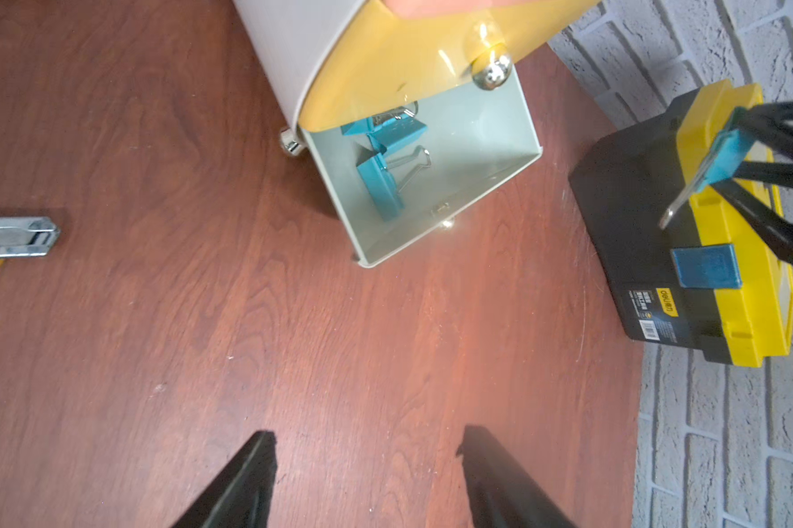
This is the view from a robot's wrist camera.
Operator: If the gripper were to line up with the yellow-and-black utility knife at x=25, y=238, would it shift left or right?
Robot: Should be left.
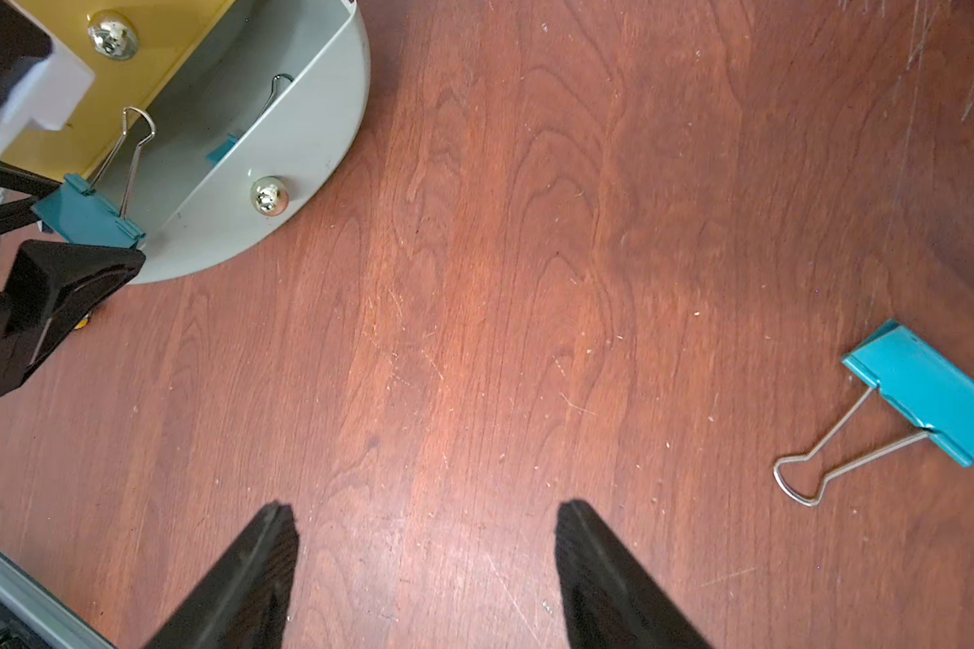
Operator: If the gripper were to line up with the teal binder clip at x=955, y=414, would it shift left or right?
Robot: Should be right.
